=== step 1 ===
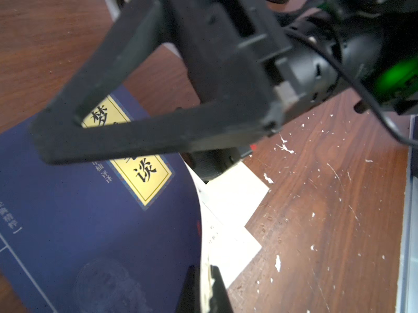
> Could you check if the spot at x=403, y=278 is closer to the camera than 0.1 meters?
No.
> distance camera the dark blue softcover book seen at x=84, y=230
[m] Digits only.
0.122
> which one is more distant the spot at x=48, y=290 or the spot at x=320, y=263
spot at x=320, y=263
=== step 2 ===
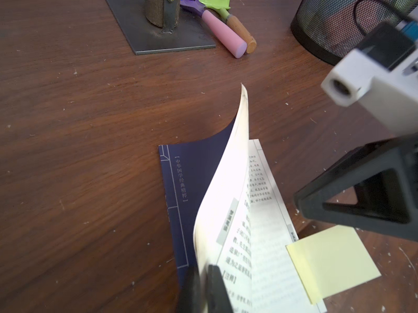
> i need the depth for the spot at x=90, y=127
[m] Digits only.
0.185
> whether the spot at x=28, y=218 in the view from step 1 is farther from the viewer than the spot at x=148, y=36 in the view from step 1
Yes.
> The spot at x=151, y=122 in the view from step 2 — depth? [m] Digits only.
0.207
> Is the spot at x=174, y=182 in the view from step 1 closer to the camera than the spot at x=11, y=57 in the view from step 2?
Yes.
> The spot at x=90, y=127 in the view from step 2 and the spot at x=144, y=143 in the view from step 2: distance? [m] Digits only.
0.059
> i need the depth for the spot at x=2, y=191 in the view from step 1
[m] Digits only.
0.117
